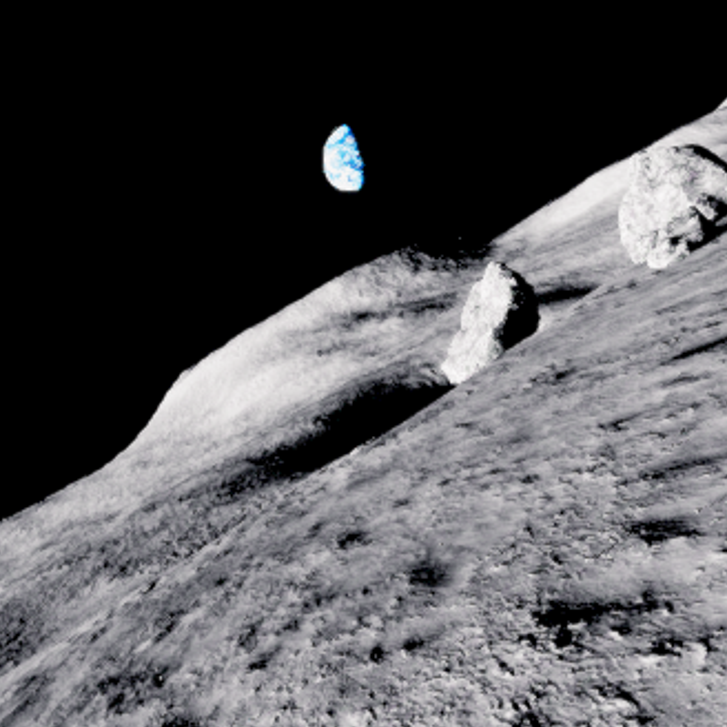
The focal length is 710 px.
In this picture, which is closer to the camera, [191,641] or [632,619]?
[632,619]

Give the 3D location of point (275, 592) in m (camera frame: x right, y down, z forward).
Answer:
(-1.20, 3.16, 9.35)

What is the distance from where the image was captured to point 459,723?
4080 millimetres

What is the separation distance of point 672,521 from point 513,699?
1.92m

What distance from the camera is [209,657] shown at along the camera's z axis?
8.10m

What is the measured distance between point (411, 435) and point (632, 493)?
11.9 m

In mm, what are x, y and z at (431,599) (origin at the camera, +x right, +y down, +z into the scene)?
(592, 2112, 6101)

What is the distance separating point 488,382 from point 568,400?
26.0ft

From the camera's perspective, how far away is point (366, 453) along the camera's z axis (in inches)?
782

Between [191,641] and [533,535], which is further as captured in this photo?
[191,641]

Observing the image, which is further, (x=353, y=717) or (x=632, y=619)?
(x=353, y=717)

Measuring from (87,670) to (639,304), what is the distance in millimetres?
14110

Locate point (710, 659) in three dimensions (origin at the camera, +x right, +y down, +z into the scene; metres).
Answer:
(1.75, 1.51, 3.50)

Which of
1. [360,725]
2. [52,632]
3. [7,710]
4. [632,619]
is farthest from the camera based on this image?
[52,632]

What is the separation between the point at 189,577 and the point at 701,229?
1884cm

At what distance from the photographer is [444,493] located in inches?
379

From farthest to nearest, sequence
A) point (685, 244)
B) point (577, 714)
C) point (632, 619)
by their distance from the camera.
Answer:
point (685, 244) → point (632, 619) → point (577, 714)

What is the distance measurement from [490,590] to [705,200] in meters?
38.8

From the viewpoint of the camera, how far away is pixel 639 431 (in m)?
7.55

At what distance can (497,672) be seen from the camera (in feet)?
14.4

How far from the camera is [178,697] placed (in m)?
7.29

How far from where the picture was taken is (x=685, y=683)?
3.42 m

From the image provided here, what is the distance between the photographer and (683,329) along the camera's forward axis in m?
11.5
